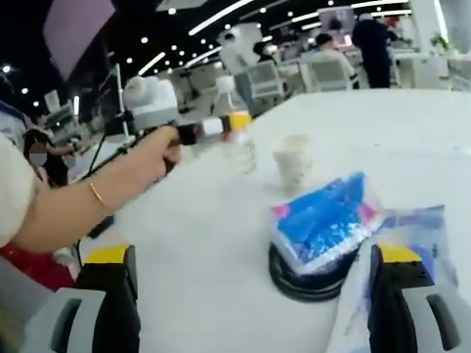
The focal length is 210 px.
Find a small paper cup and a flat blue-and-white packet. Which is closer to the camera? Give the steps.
Small paper cup: at (292, 159), depth ≈ 32.4 cm
Flat blue-and-white packet: at (350, 323), depth ≈ 12.2 cm
Depths: 12.2 < 32.4
Closer to the camera: flat blue-and-white packet
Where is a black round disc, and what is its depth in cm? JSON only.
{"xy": [296, 281], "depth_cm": 18.7}
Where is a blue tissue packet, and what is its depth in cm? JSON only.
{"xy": [321, 218], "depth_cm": 21.3}
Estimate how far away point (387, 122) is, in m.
0.476
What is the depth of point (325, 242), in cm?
19.8
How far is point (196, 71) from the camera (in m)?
4.791
